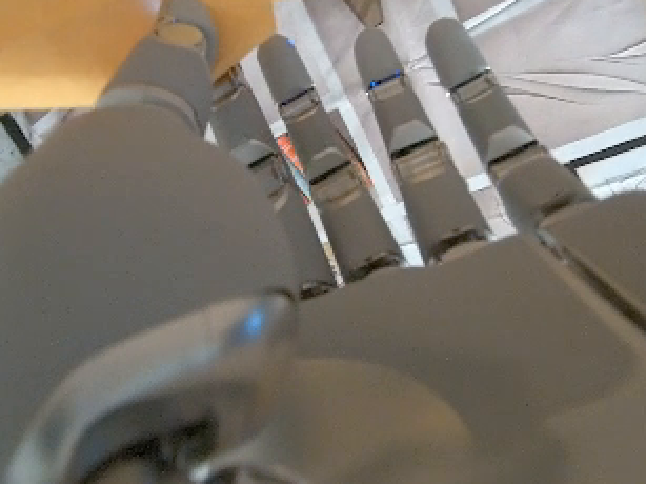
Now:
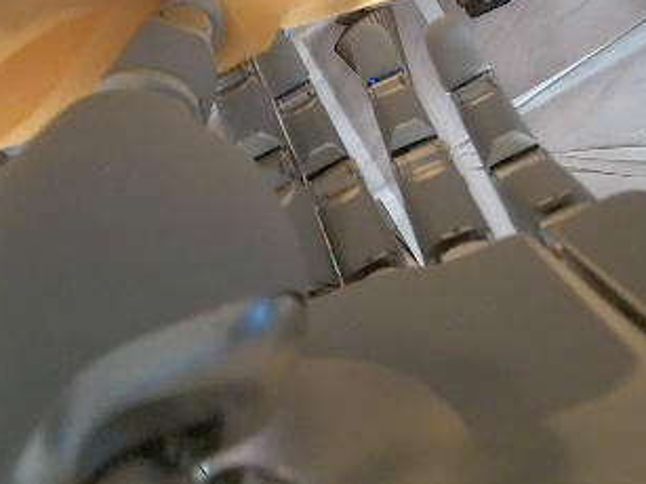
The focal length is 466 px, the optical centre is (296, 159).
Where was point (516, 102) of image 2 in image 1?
[473, 15]
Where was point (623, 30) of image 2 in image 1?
out of view
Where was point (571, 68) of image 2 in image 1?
out of view
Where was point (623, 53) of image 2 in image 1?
out of view
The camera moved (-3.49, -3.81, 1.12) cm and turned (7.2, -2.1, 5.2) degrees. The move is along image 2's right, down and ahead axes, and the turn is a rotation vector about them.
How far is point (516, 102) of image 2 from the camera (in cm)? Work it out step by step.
Match in image 1: (473, 15)
Lens distortion: small, but non-square pixels can throw off triangulation
Depth by eye ≈ 47.5 cm
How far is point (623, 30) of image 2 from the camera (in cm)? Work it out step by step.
Match in image 1: out of view, so can't triangulate
Depth by eye ≈ 45.4 cm
